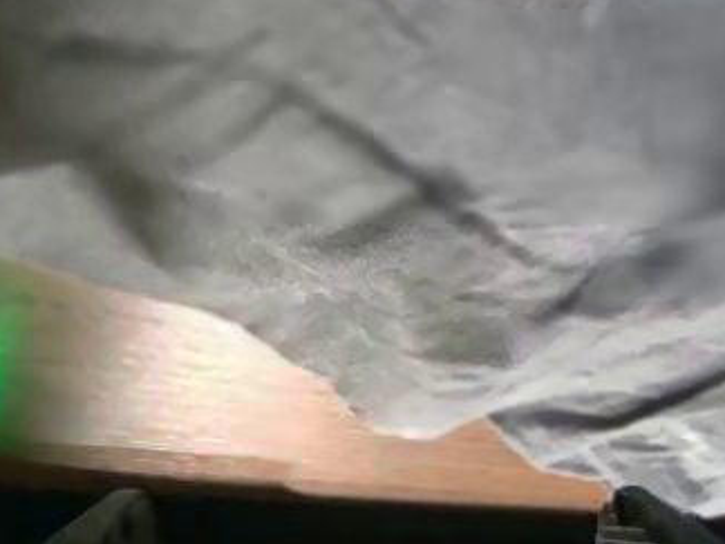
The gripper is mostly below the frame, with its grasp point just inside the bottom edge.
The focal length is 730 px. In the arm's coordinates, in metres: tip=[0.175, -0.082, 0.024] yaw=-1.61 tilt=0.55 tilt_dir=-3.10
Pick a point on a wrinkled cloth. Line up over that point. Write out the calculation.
Wrinkled cloth: pixel (600, 144)
Spot straight below the gripper: (361, 265)
Offset right in the picture ≈ 0.032 m
Offset up in the picture ≈ 0.027 m
Picture right, in the arm's axes = (cos(yaw), sin(yaw)) = (cos(-1.61), sin(-1.61)) = (-0.039, -0.999)
Picture up, in the arm's axes = (-sin(yaw), cos(yaw)) = (0.999, -0.039)
Move = offset right × picture right + offset up × picture up = 0.032 × (-0.039, -0.999) + 0.027 × (0.999, -0.039) = (0.026, -0.033) m
Target = tip + move = (0.175, -0.082) + (0.026, -0.033) = (0.201, -0.115) m
Distance to move = √(0.026² + (-0.033)²) = 0.042 m
Lined up to begin with (within 0.02 m)? 0.042 ≥ 0.02, so no
